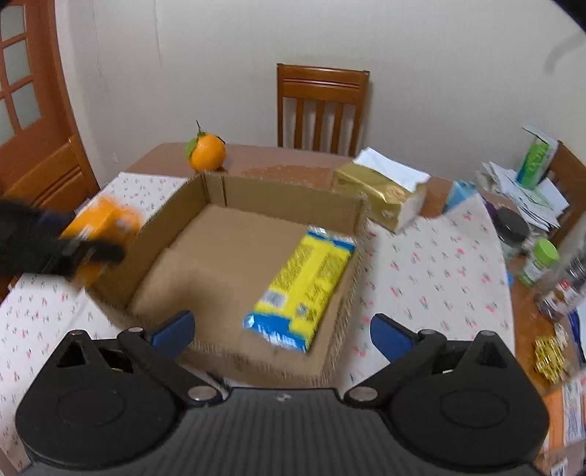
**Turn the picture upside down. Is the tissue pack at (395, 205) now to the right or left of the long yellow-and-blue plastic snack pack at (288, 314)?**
left

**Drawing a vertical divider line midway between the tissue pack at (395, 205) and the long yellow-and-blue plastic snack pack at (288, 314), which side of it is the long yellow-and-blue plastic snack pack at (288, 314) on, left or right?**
left

